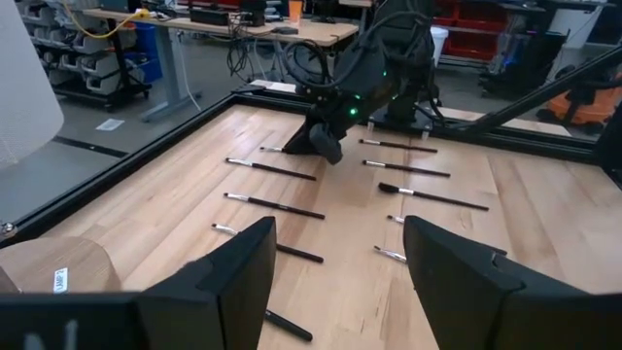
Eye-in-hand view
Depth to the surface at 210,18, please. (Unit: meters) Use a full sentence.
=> Measured from the camera, the surface at 210,18 is 1.92 m away.
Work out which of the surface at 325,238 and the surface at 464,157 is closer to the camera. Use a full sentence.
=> Of the surface at 325,238 and the surface at 464,157, the camera is closer to the surface at 325,238.
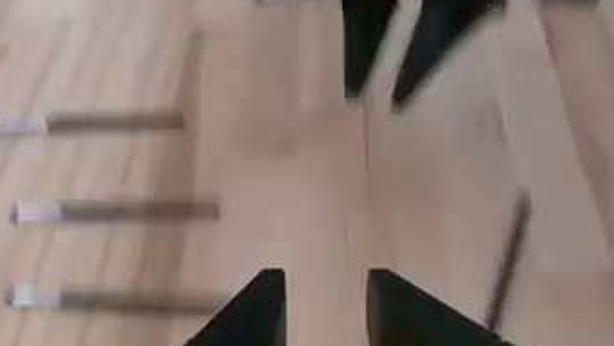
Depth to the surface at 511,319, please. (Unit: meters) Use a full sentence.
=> Measured from the camera, the surface at 511,319 is 0.31 m away.
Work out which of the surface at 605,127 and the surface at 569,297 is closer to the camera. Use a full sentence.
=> Of the surface at 605,127 and the surface at 569,297, the camera is closer to the surface at 569,297.
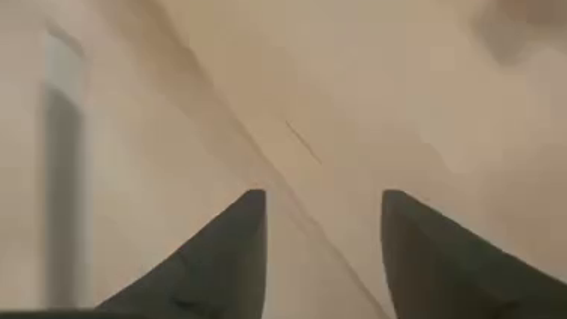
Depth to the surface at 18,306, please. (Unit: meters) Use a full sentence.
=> Measured from the camera, the surface at 18,306 is 0.18 m away.
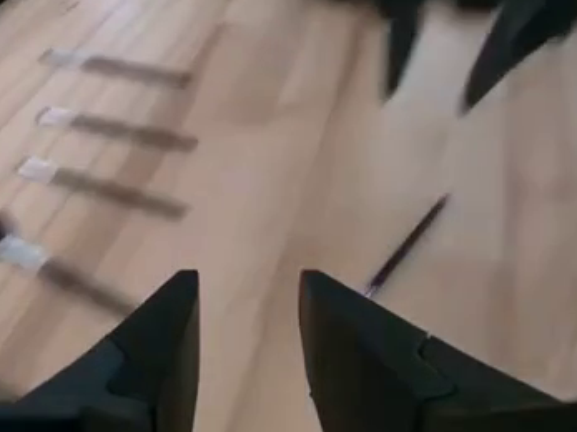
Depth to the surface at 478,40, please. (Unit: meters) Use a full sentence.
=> Measured from the camera, the surface at 478,40 is 0.54 m away.
